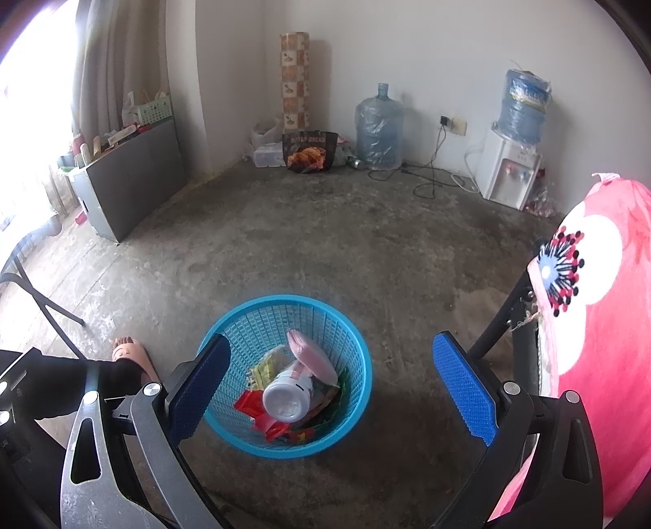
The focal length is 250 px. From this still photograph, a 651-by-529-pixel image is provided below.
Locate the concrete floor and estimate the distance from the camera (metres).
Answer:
(325,236), 0.845 metres

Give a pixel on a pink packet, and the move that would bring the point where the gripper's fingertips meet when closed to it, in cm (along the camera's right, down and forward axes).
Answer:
[310, 354], offset (-3.4, 9.2, 23.0)

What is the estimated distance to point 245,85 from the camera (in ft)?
3.822

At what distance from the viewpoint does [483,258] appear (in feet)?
2.572

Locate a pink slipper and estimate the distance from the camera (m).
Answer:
[132,352], 0.452 m

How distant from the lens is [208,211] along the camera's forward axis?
3.216ft

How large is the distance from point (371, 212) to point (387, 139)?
0.501m

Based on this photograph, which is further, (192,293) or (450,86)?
(450,86)

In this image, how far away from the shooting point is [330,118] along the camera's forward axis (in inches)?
54.26

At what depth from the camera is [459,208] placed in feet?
3.360

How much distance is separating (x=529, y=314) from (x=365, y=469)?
0.398 meters

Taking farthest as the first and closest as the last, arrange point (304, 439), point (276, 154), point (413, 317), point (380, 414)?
point (276, 154) → point (413, 317) → point (380, 414) → point (304, 439)

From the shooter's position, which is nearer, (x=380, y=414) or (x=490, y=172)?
(x=380, y=414)

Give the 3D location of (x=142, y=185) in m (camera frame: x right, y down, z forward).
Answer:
(-0.911, -0.397, 0.901)

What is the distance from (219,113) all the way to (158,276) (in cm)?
97.4

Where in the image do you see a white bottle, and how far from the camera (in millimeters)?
(287,396), 293 millimeters

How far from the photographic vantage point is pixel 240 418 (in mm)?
330

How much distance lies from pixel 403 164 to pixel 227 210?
99.8 centimetres

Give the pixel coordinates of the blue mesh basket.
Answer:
(350,337)

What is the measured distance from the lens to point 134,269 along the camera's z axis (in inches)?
28.79

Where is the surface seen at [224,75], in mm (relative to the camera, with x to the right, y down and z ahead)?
(-599, -1071, 992)

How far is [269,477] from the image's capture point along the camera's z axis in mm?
346
